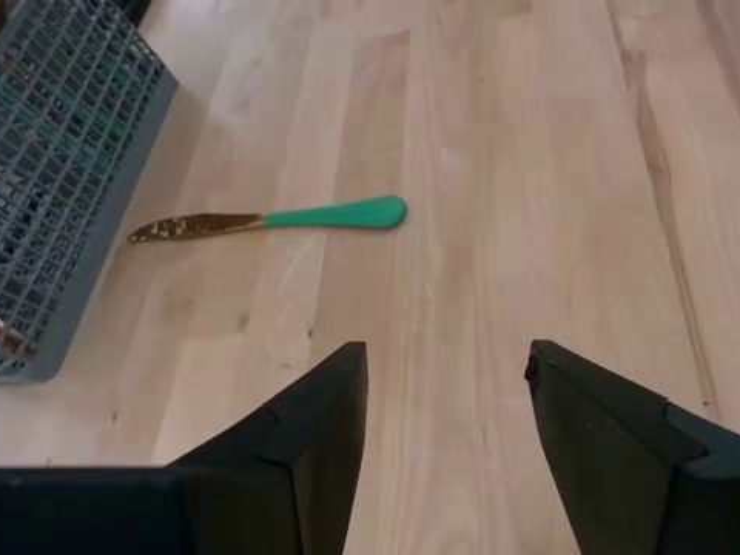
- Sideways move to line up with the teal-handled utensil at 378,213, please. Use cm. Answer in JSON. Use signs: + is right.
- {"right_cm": -2.5}
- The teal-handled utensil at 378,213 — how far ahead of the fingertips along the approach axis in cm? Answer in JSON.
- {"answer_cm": 20.3}
